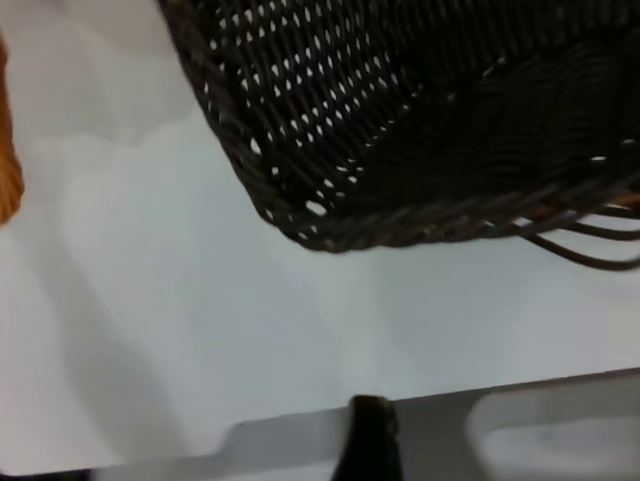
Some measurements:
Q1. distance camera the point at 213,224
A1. It's 46.7 cm away.

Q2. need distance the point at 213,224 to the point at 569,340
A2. roughly 22.5 cm

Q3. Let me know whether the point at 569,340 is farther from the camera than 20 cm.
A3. yes

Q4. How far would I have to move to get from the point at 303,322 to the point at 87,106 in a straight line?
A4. 20.1 cm

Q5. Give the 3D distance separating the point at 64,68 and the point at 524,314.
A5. The distance is about 32.2 cm.

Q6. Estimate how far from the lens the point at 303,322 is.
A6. I'd say 47.1 cm.

